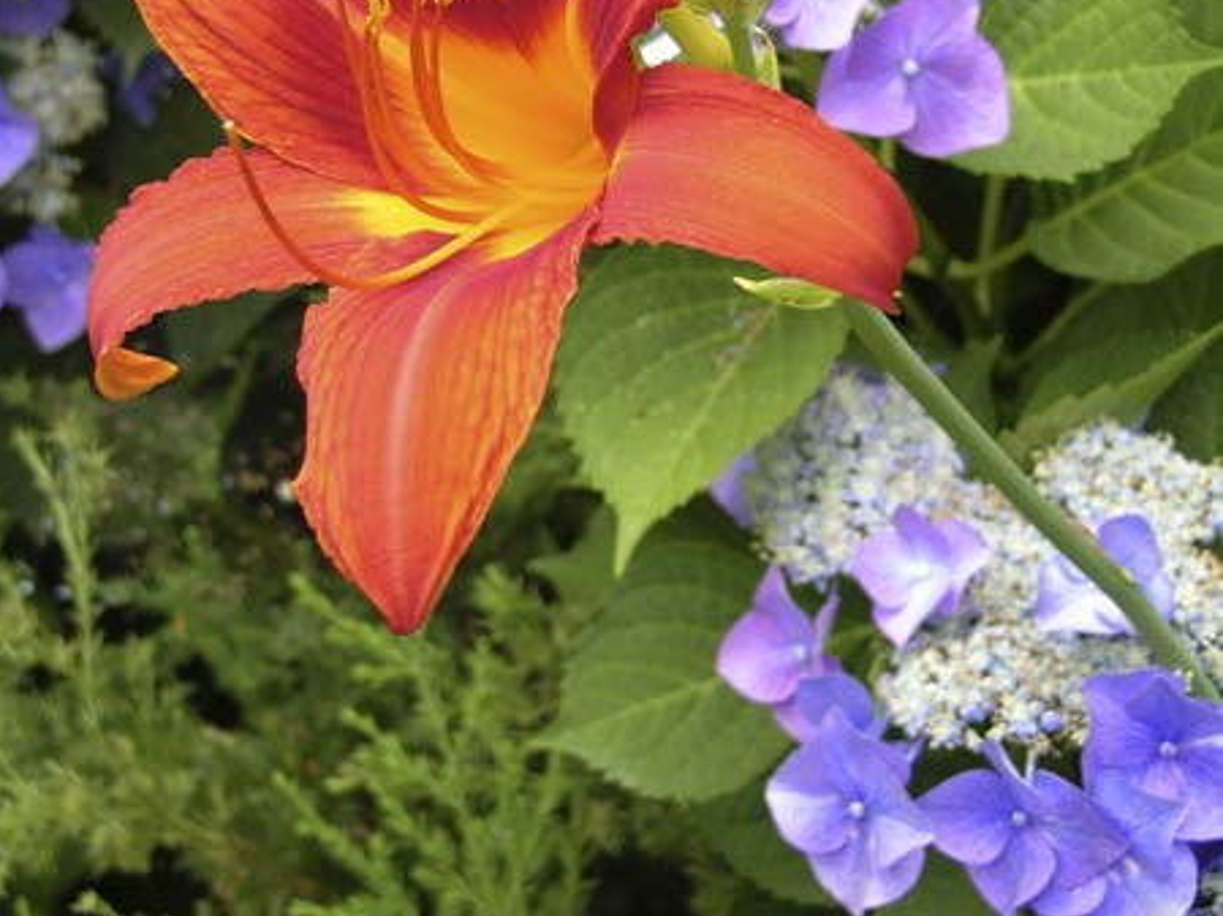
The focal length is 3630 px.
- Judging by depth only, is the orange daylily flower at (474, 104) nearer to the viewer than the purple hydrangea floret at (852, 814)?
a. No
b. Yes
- b
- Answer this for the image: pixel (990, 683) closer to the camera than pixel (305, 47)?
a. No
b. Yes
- a
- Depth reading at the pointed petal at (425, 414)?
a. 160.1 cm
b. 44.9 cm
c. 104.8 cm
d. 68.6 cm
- b
